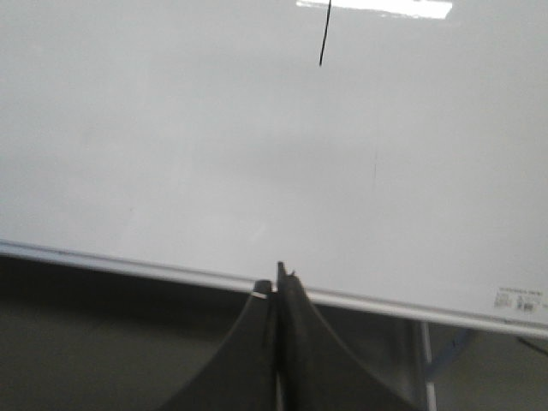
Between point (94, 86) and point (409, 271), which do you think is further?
point (409, 271)

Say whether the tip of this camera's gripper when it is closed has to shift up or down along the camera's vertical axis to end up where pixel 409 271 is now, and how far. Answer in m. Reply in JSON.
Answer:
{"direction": "down", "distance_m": 0.052}

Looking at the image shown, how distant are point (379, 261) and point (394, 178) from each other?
9.7cm

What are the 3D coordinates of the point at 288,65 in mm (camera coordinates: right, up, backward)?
(16, 126, -409)

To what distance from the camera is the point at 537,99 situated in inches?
15.48

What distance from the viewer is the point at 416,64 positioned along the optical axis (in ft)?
1.298

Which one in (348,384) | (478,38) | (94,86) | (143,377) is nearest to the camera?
(348,384)

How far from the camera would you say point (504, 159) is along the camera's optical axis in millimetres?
415

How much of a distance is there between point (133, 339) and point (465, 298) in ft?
3.074

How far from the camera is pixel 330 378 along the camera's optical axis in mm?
68

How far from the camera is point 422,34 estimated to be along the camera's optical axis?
1.267 feet

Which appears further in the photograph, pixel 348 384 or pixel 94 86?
pixel 94 86

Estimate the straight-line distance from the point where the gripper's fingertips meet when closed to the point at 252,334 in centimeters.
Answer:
3.4

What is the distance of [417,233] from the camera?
0.453 m

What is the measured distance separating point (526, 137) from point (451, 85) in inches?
3.49

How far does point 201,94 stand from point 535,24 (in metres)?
0.312

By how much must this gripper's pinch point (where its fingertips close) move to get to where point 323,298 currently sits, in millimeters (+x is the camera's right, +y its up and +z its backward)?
(57, -87, -372)

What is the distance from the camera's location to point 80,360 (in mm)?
1107

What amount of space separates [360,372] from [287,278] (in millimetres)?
46

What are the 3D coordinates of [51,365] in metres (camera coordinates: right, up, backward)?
(-0.565, -0.437, -1.096)

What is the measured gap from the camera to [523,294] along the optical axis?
46.0 centimetres

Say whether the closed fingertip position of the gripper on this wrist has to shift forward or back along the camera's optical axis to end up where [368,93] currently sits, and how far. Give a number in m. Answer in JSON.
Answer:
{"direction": "forward", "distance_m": 0.293}

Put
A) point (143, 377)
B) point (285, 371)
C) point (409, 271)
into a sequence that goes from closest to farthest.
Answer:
point (285, 371) → point (409, 271) → point (143, 377)

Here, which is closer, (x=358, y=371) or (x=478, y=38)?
(x=358, y=371)

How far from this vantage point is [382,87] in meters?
0.406

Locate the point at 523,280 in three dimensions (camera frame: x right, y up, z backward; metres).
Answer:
(0.270, -0.091, -0.455)

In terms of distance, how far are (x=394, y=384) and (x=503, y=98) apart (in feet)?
2.988
